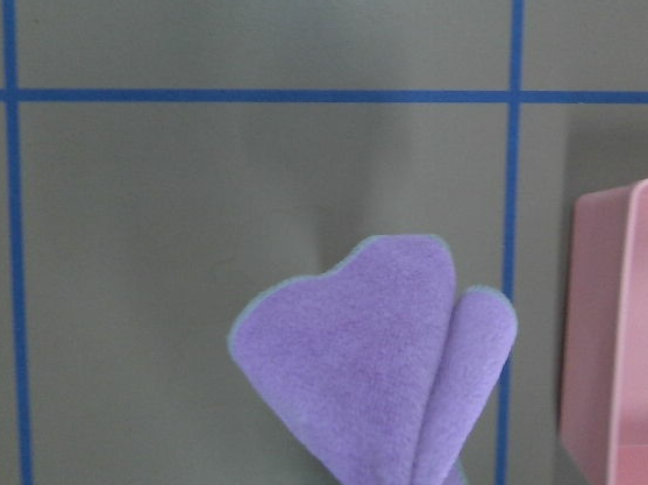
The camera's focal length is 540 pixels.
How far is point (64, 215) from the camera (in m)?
0.428
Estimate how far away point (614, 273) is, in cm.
37.2
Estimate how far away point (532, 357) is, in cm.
46.5
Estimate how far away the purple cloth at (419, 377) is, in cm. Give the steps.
Actual size ≈ 9.5 cm
Opposite edges: (312, 453), (514, 311)
Size in the image = √((514 - 312)² + (453 - 311)²) = 247 px
Distance = focal length · actual size / size in the image = 540 · 9.5 / 247 = 20.8 cm
